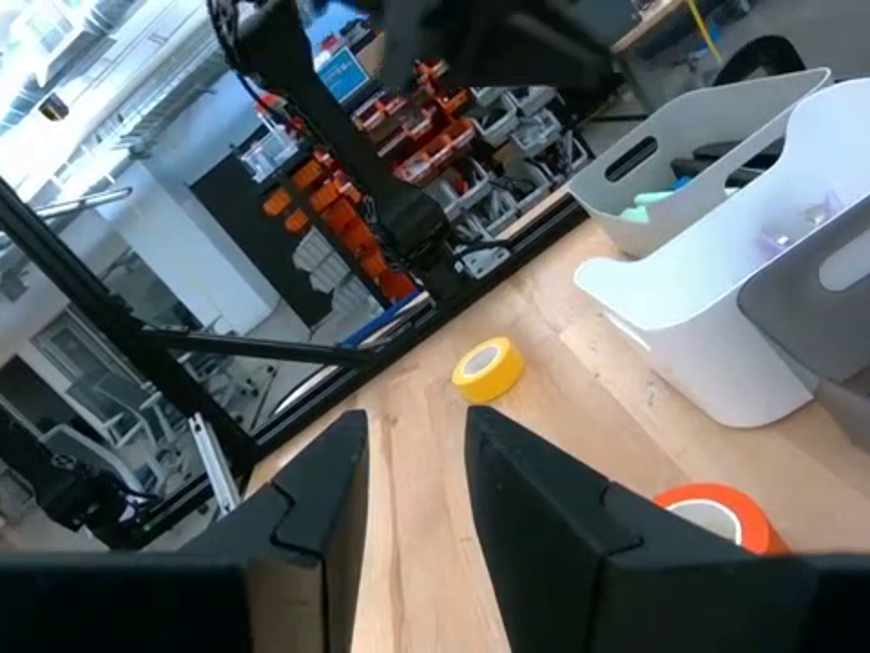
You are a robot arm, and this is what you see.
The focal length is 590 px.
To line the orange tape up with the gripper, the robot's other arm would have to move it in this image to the left.
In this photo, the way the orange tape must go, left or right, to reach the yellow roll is left.
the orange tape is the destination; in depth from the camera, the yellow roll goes closer
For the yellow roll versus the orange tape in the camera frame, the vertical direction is up.
